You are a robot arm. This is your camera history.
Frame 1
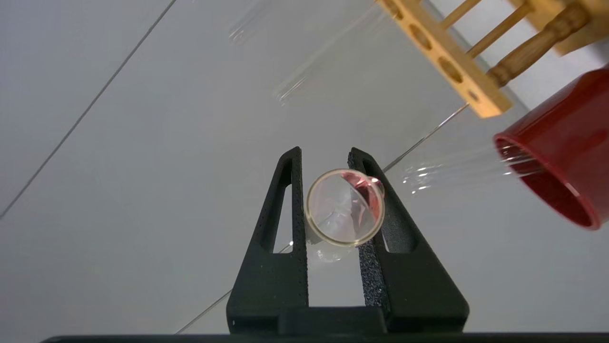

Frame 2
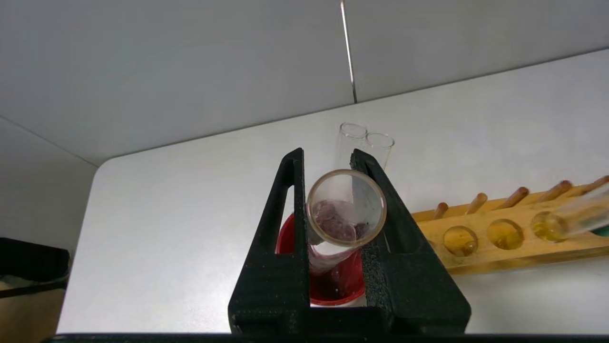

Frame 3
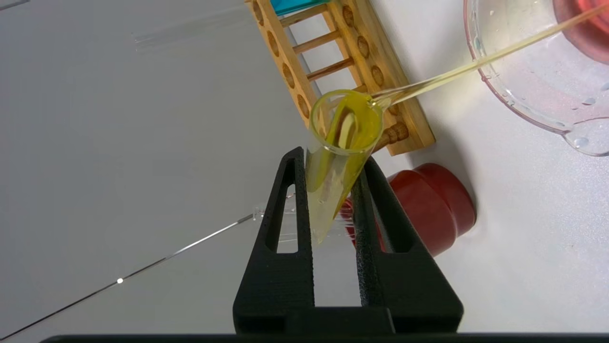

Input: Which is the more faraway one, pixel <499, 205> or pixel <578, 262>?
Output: Probably pixel <499, 205>.
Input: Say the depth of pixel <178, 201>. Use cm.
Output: It's about 43.6cm away.
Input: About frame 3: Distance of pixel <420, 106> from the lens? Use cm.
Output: Roughly 25.9cm from the viewpoint.
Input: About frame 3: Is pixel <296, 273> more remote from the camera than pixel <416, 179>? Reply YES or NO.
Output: NO.
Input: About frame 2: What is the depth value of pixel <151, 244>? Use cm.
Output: Roughly 38.6cm.
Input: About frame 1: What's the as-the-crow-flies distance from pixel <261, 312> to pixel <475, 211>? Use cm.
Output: Looks like 41.4cm.
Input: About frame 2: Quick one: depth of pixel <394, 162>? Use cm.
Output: Close to 35.2cm.
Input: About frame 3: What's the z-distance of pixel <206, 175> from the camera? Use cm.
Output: It's 44.4cm away.
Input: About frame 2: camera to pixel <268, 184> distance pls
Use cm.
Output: It's 37.9cm away.
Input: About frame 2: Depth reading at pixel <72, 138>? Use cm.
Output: It's about 41.6cm away.
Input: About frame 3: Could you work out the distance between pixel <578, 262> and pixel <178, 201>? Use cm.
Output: That's roughly 42.7cm.
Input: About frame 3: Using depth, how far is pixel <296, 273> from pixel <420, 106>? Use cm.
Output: 22.3cm or so.
